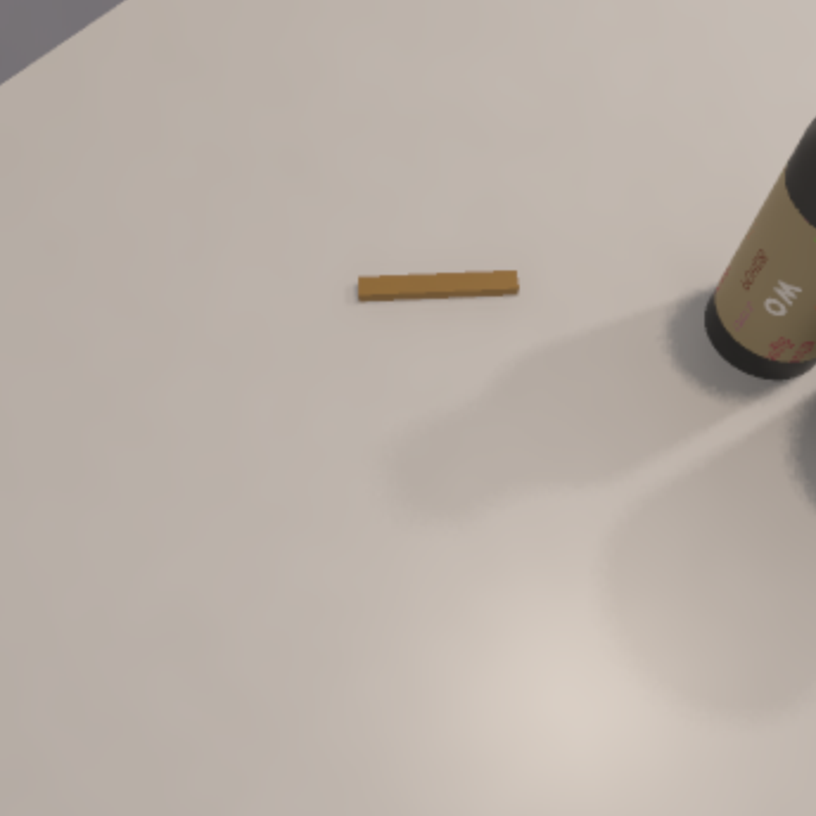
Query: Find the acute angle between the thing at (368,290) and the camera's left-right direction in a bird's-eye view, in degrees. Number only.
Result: 4
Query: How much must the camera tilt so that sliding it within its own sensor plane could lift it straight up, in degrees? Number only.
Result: 63
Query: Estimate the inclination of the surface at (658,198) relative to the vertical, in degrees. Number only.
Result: 90
